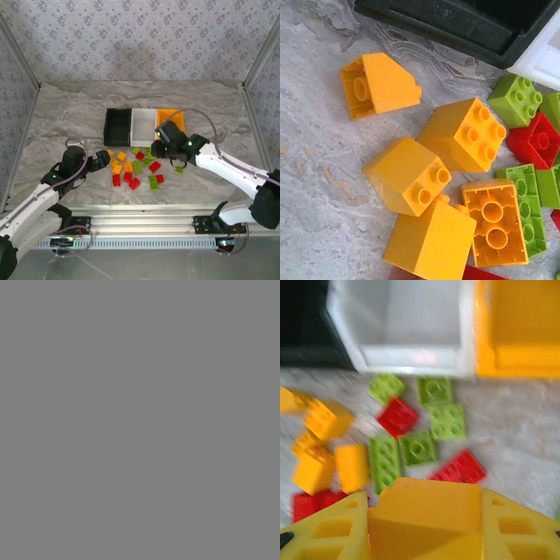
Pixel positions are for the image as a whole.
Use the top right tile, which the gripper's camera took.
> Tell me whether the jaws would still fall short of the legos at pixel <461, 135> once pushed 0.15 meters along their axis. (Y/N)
N.
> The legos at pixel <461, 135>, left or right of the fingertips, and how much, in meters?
It comes to 0.033 meters to the right.
